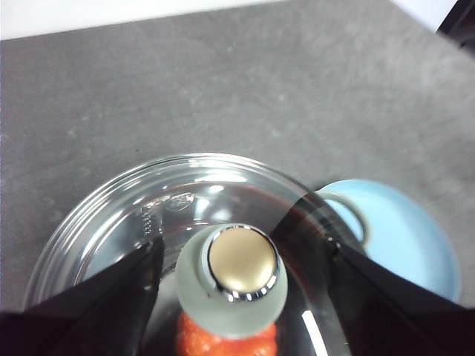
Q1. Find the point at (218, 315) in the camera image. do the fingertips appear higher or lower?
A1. higher

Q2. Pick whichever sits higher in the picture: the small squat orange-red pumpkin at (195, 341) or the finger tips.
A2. the finger tips

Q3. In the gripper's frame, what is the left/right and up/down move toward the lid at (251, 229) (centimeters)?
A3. right: 0.5 cm and down: 2.9 cm

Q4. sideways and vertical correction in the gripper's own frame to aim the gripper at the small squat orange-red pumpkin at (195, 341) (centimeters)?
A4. left: 3.1 cm and down: 10.8 cm

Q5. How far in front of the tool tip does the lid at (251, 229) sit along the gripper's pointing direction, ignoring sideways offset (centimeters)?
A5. around 6.5 cm

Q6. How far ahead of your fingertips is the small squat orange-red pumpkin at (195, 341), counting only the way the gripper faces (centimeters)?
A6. around 5.8 cm

